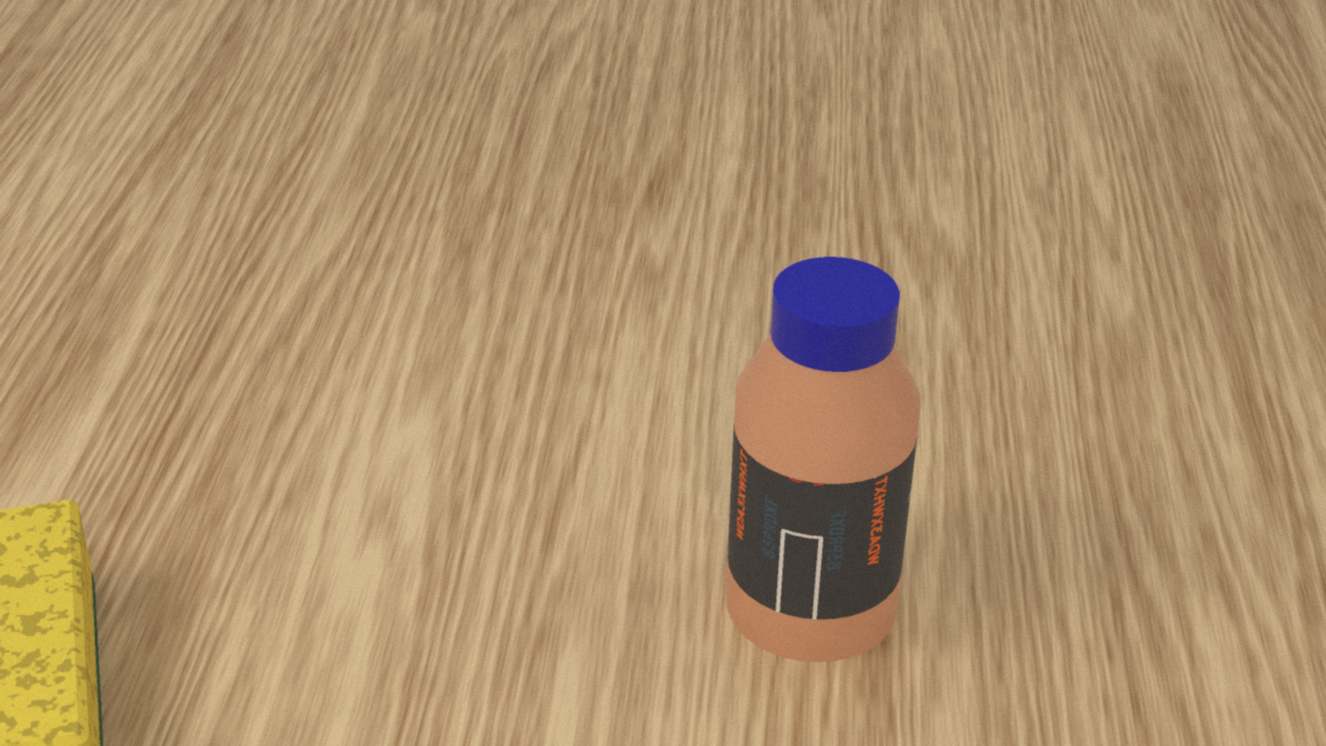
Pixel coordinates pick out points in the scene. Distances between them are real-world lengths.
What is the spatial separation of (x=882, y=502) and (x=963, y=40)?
0.366 meters

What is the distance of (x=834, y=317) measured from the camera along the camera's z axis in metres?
0.453

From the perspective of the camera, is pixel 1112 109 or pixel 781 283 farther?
pixel 1112 109

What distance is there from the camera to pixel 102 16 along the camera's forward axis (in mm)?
799

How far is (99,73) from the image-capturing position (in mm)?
759

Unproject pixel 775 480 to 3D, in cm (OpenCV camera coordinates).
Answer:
(2.7, 2.6, 47.2)

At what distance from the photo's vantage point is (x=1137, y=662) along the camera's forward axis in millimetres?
504

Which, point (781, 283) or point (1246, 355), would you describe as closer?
point (781, 283)

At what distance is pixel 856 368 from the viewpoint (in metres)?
0.458

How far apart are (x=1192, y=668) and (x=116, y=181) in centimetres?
40.8

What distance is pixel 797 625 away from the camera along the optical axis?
0.495 metres

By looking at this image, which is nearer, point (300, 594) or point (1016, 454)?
point (300, 594)

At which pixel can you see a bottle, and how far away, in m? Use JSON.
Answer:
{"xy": [822, 466], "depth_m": 0.464}

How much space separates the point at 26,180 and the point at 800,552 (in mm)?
354

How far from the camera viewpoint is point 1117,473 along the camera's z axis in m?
0.567

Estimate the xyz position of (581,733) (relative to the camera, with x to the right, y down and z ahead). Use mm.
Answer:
(-20, 89, 481)

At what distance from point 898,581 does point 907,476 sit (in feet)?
0.120

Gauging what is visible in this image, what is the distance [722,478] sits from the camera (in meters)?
0.562
